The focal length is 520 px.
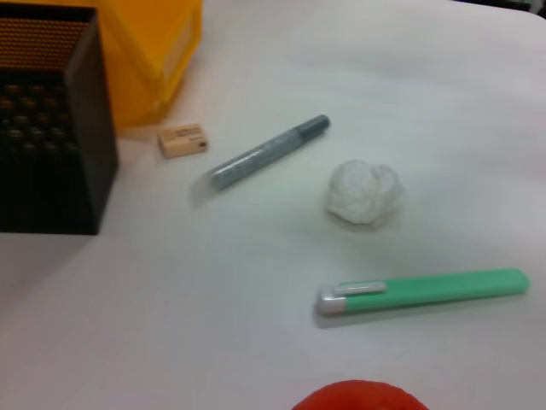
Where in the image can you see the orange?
(363, 397)

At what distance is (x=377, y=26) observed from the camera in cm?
55.6

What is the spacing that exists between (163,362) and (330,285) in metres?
0.101

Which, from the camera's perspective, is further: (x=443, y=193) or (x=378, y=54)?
(x=378, y=54)

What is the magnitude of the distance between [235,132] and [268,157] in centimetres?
4.5

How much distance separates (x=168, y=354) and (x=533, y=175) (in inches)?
11.55

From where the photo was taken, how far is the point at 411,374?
0.260m

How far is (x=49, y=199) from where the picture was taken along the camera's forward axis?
0.949 ft

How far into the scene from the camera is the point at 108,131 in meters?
0.322

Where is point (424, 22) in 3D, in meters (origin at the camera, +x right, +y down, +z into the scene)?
(0.171, -0.201, 0.571)

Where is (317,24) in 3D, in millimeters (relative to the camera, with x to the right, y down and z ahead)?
(53, -192, 549)

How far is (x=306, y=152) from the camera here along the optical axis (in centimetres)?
38.6

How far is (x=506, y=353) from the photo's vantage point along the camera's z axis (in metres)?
0.274

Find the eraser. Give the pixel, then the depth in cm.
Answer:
[183, 141], 36.6 cm

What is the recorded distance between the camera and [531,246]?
33.2 centimetres

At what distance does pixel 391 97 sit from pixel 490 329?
23.2cm

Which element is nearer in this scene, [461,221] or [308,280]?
[308,280]

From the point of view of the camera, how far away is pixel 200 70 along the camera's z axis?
46.1 centimetres

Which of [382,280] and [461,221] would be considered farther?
[461,221]
